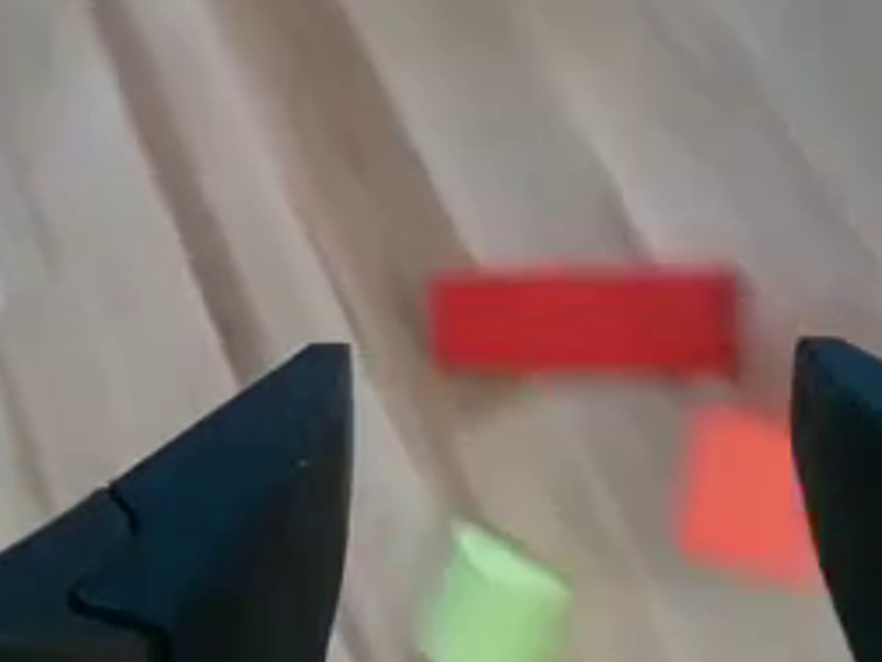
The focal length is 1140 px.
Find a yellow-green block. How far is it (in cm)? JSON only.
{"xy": [491, 607], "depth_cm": 27.3}
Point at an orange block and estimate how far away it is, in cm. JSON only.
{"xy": [743, 495], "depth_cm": 23.1}
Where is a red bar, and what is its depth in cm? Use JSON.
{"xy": [586, 320], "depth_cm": 26.9}
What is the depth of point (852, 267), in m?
0.254
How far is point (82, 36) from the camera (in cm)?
38.5
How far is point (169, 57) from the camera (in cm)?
36.4
